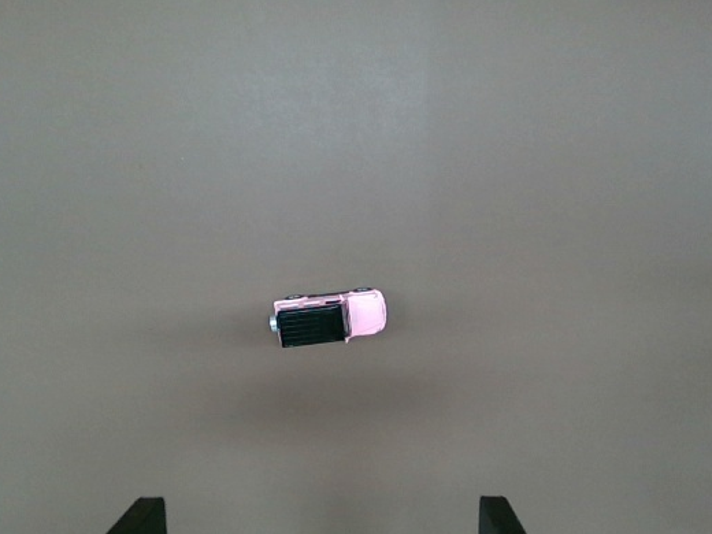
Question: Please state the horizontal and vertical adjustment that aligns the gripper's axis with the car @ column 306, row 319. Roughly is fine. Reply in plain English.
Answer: To line the gripper up with the car @ column 306, row 319, it should move 5 centimetres to the left and 1 centimetre up.

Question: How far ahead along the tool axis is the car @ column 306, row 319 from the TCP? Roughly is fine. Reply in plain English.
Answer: Depth-wise, along the approach, the car @ column 306, row 319 lies in front of the fingers by 42 centimetres.

